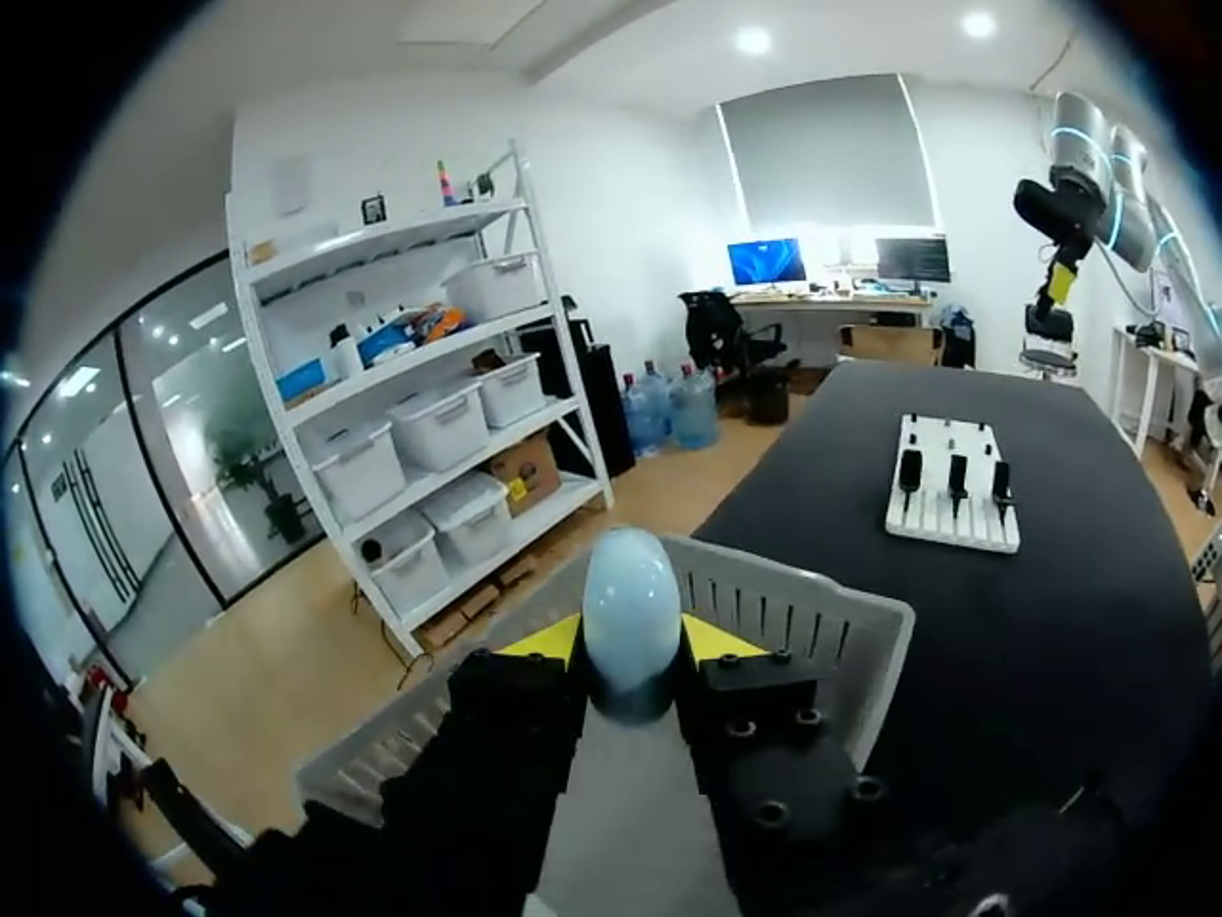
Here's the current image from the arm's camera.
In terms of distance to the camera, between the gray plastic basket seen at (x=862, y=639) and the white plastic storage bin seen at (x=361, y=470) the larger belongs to the white plastic storage bin.
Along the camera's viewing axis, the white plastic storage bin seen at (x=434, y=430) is 1209 millimetres out.
